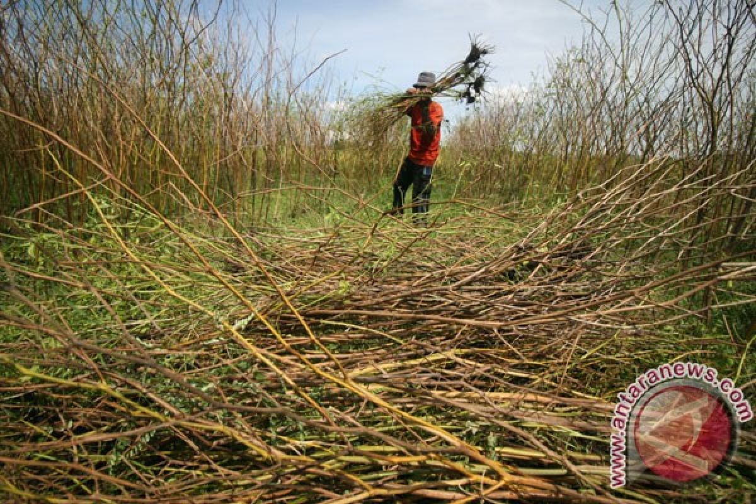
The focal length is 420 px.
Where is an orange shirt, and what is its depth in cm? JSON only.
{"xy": [424, 132], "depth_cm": 445.2}
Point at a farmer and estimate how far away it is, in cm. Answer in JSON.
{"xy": [419, 148], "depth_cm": 462.2}
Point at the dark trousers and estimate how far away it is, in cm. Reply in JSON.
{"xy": [417, 186], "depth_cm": 477.9}
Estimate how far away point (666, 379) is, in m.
1.734
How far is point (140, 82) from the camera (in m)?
2.883
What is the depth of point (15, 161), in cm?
274.3
